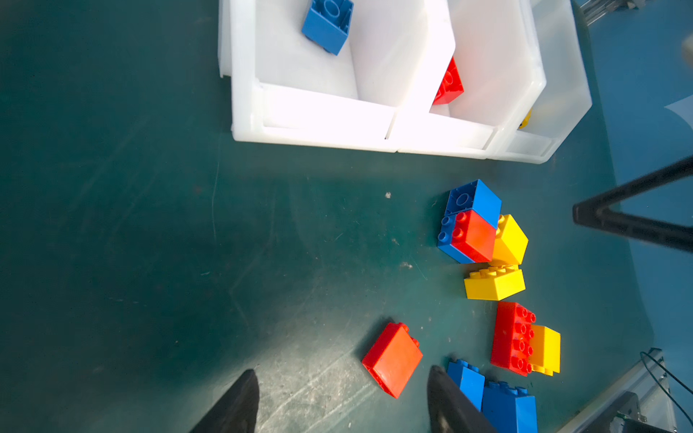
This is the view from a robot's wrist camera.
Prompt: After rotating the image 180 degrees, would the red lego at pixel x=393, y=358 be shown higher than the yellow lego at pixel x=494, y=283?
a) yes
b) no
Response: a) yes

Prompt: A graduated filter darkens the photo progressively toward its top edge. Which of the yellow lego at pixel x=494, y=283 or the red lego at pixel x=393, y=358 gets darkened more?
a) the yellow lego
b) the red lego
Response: a) the yellow lego

